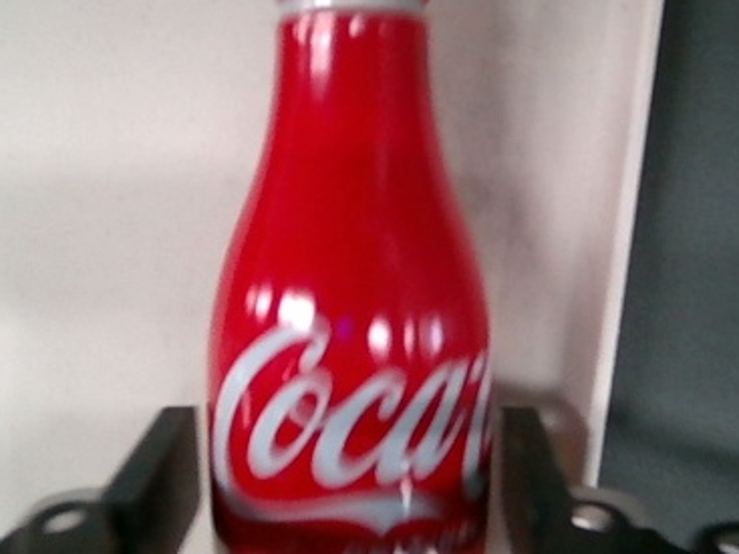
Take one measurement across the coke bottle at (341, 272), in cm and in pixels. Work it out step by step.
Physical size ≈ 4.4 cm
Opposite edges: (224, 272), (476, 272)
Size in pixels = 476 - 224 = 252 px
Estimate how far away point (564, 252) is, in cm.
17.2
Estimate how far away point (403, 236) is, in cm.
12.8
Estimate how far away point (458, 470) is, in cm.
13.0
